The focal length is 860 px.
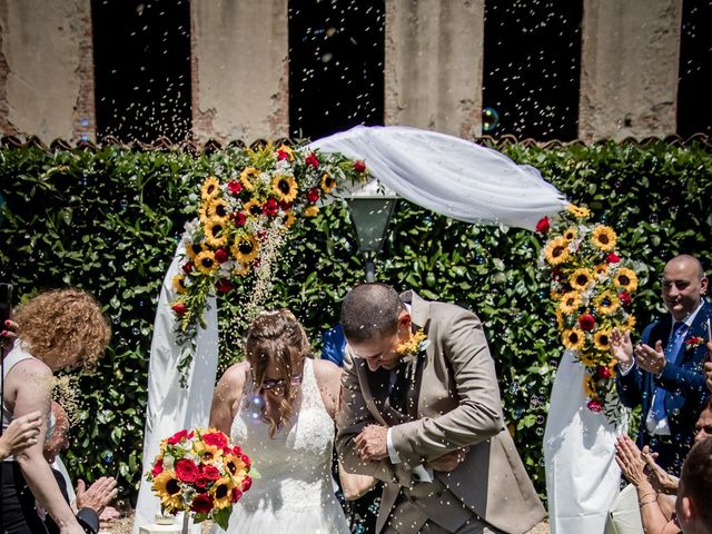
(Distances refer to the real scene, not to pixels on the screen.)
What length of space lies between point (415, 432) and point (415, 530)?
1.83 ft

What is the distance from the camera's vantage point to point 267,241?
5980mm

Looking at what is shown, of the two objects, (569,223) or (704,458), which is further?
(569,223)

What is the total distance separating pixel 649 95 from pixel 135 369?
868 centimetres

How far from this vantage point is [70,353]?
416cm

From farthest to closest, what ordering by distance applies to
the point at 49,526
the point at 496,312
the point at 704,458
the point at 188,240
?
1. the point at 496,312
2. the point at 188,240
3. the point at 49,526
4. the point at 704,458

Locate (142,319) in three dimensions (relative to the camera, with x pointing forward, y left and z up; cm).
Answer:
(757, 187, -46)

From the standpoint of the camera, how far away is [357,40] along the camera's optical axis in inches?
576

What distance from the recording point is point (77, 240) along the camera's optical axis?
759cm

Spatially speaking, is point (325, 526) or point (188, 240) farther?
point (188, 240)

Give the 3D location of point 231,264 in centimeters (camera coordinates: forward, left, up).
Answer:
(594, 85, 2)

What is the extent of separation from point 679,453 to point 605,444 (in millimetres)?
1055

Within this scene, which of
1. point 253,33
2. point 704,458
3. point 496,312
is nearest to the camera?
point 704,458

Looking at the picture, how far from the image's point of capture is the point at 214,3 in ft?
40.6

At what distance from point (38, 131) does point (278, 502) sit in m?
9.33

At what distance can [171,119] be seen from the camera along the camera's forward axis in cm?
1405

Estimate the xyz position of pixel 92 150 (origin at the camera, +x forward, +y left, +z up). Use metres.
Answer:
(7.90, 2.41, 1.06)

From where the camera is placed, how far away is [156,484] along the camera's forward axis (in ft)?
11.5

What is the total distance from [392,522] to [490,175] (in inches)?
123

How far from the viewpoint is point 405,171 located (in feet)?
19.9

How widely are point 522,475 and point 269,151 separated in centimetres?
337

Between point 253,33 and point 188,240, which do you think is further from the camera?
point 253,33

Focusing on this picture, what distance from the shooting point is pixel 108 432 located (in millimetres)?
7582
